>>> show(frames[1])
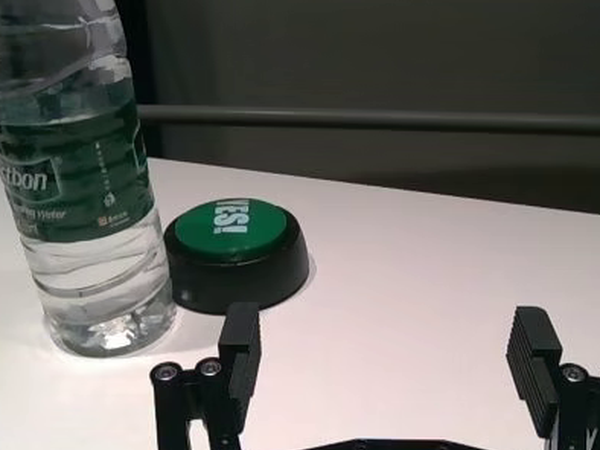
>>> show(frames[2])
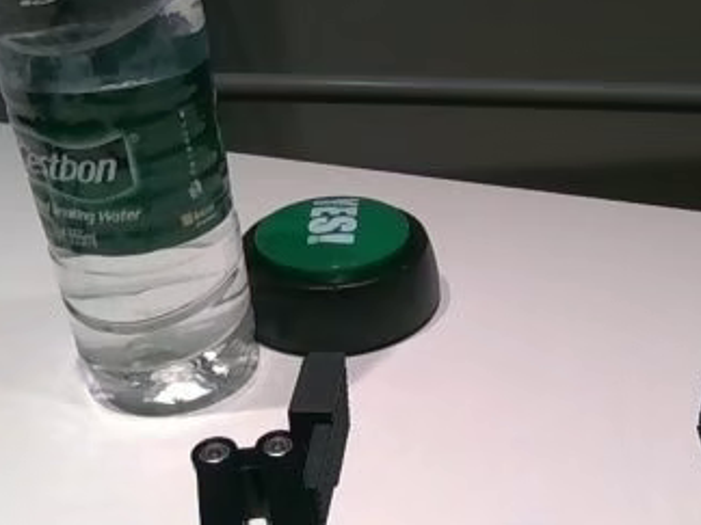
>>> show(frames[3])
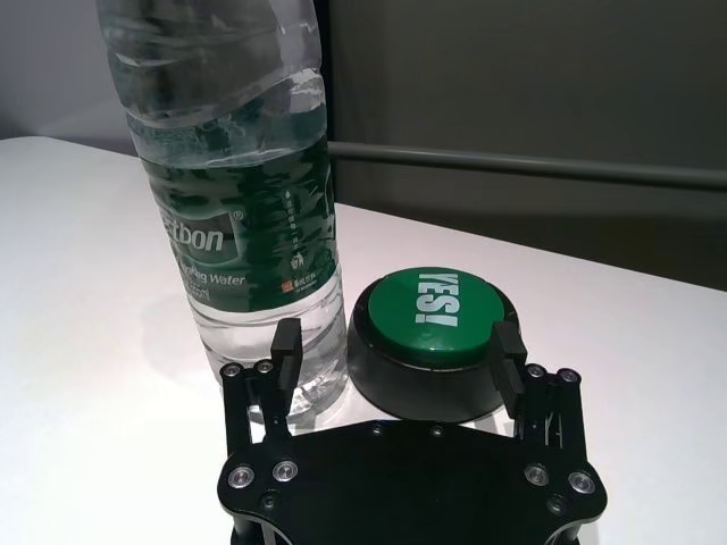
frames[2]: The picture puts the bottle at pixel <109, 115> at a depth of 26.2 cm.
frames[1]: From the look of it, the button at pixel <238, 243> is 33.7 cm from the camera.
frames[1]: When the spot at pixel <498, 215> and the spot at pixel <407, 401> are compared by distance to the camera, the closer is the spot at pixel <407, 401>.
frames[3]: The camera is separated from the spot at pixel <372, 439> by 11.0 cm.
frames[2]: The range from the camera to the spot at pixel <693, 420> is 29.4 cm.
